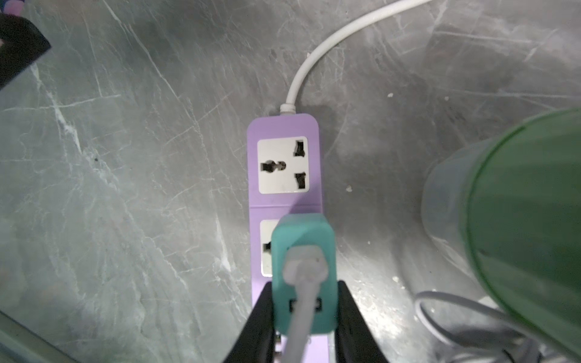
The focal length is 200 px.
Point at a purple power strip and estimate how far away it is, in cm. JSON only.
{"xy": [269, 206], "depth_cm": 11.6}
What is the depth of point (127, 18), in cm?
18.4
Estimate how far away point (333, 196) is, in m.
0.15
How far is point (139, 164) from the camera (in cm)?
17.7
